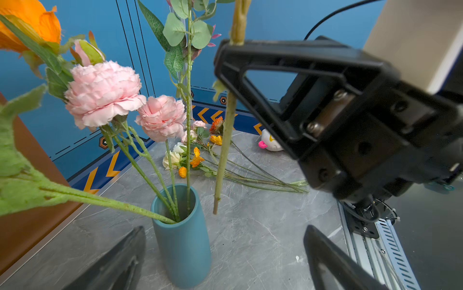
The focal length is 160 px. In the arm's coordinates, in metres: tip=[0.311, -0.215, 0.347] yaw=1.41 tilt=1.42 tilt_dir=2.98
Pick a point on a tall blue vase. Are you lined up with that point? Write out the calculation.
Tall blue vase: pixel (182, 238)
Going straight down, the gripper lands: below the picture
Offset right in the picture: about -0.057 m
Offset up in the picture: about 0.071 m
Picture right, in the arm's axes = (cos(yaw), sin(yaw)) = (cos(1.41), sin(1.41)) = (0.160, 0.987)
Picture up, in the arm's axes = (-sin(yaw), cos(yaw)) = (-0.987, 0.160)
Move = offset right * picture right + offset up * picture up = -0.057 * (0.160, 0.987) + 0.071 * (-0.987, 0.160) = (-0.079, -0.045) m
Target = tip + move = (0.311, -0.215) + (-0.079, -0.045) = (0.232, -0.260) m
Distance to move = sqrt((-0.079)^2 + (-0.045)^2) = 0.091 m
Lined up (within 0.02 m)? 0.091 >= 0.02, so no
